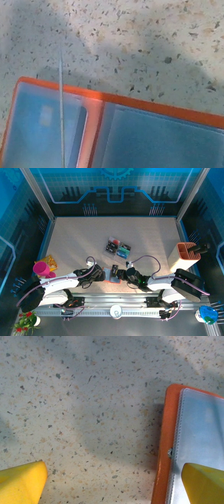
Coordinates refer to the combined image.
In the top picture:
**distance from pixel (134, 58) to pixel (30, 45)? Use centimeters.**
10.2 cm

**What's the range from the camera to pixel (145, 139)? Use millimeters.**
132 mm

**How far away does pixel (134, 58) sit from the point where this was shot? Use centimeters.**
15.8 cm

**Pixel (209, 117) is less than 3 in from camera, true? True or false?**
false

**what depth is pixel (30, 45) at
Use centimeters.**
22.6 cm

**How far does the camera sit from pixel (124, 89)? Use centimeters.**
15.9 cm

